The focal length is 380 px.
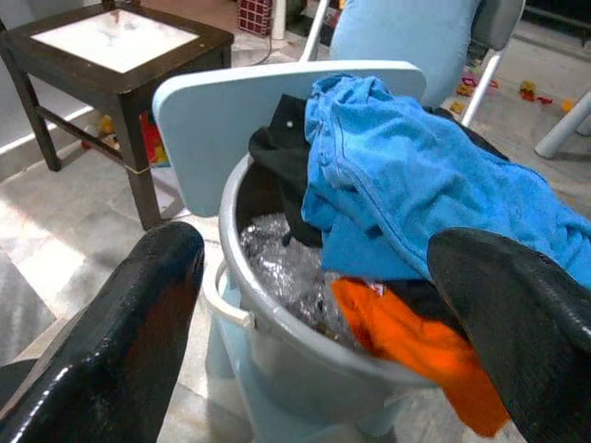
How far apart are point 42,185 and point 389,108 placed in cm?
115.5

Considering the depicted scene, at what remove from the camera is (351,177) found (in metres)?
0.264

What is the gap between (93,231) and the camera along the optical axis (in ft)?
3.402

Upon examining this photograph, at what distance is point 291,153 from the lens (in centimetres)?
35.3

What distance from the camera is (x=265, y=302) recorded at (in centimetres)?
31.2

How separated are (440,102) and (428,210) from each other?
68.8 cm

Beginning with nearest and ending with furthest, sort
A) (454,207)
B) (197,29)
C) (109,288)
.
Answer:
1. (109,288)
2. (454,207)
3. (197,29)

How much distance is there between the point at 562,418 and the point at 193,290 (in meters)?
0.078

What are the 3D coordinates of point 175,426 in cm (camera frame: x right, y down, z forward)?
(-25.1, 41.8, 76.6)

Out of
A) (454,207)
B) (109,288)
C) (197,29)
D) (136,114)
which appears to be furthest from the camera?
(197,29)

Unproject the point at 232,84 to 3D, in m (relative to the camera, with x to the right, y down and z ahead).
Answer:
(-0.076, -0.156, 0.426)

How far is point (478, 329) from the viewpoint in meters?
0.085

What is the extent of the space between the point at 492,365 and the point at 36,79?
133.8cm

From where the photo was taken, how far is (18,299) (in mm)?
876

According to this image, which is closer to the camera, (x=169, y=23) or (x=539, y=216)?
(x=539, y=216)

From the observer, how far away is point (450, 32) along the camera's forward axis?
0.784 metres

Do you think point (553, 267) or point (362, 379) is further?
point (362, 379)

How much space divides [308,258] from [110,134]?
1.174 metres

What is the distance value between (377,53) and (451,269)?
32.71 inches

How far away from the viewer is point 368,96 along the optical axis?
361 mm

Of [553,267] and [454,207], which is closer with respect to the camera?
[553,267]

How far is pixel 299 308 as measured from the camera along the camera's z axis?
33.2 centimetres

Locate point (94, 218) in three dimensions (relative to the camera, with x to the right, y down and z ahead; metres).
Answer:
(-0.580, -0.010, 1.065)
